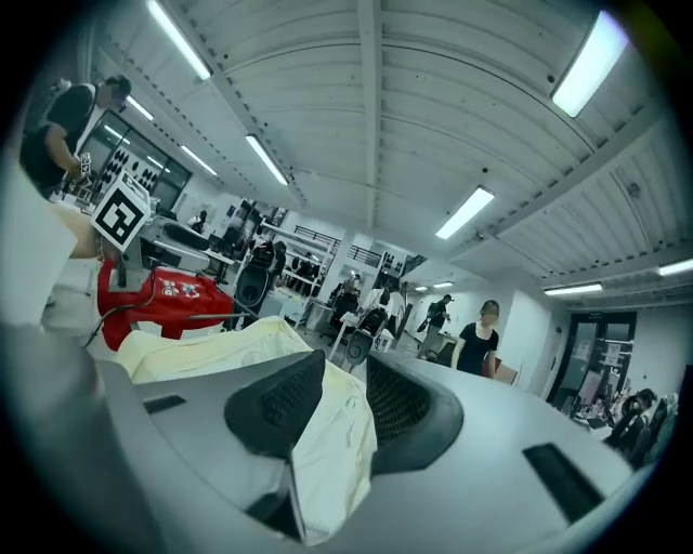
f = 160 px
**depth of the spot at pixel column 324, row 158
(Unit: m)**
The distance between the lens and the spot at pixel column 324, row 158 is 2.235 meters.

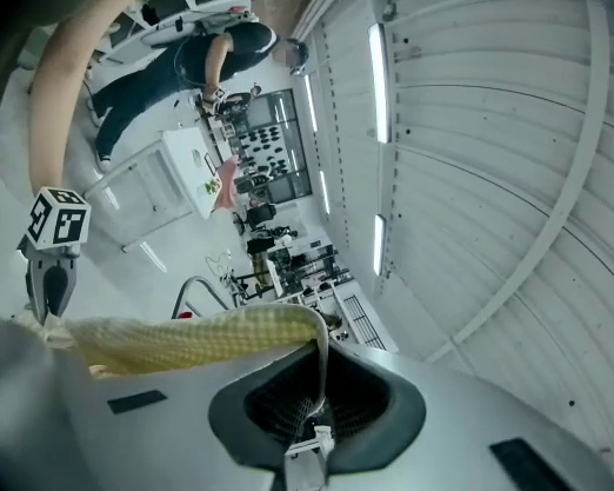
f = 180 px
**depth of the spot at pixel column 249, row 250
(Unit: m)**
The distance between the lens and the spot at pixel column 249, row 250 is 4.798 meters.

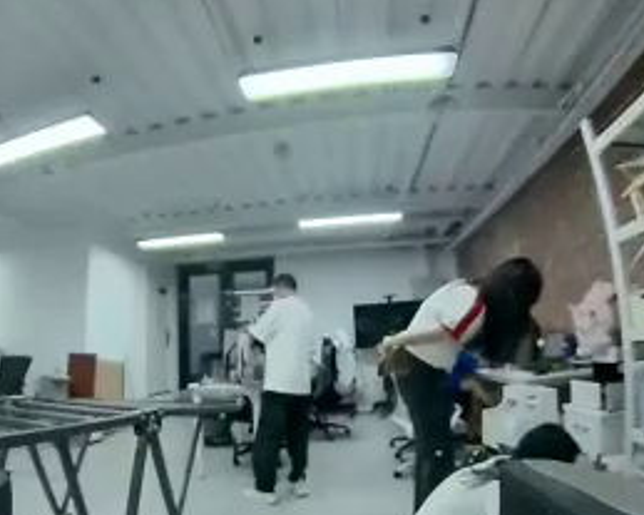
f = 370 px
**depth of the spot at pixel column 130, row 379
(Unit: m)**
The distance between the lens and the spot at pixel column 130, row 379 is 4.481 meters.

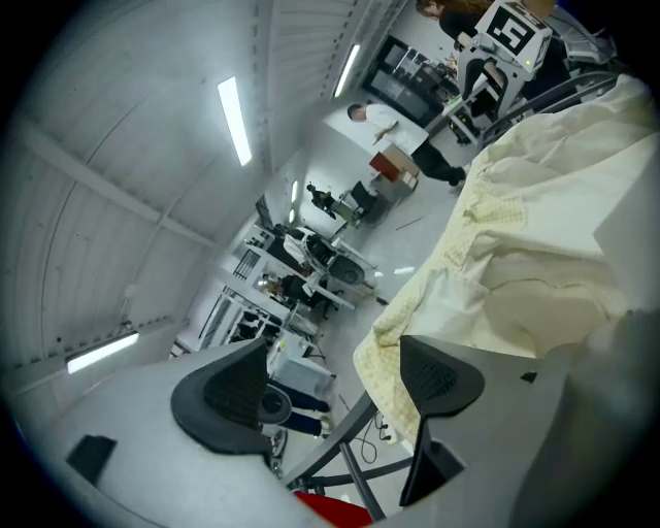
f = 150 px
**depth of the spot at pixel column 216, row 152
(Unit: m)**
The distance between the lens and the spot at pixel column 216, row 152 is 1.522 meters.

